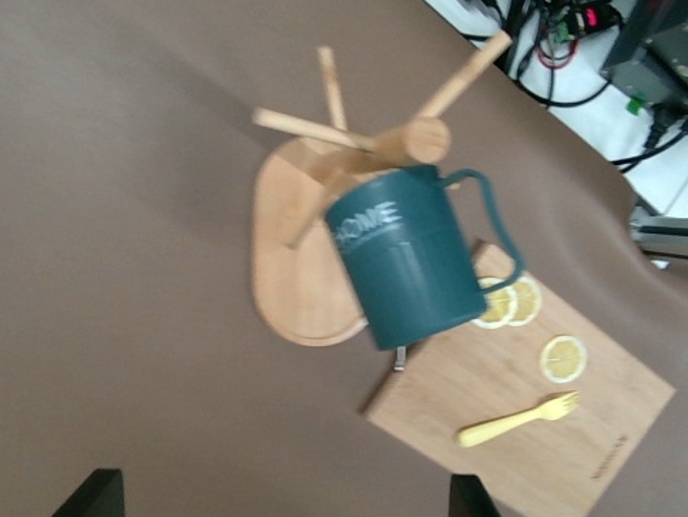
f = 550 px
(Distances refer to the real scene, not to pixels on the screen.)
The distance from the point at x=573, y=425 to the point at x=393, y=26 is 0.504 metres.
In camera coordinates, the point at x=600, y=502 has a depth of 0.705 metres.
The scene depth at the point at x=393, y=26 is 0.582 metres.
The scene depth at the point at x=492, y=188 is 0.616 metres.
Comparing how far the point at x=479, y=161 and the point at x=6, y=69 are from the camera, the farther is the point at x=479, y=161.
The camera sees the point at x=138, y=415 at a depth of 0.555 metres.
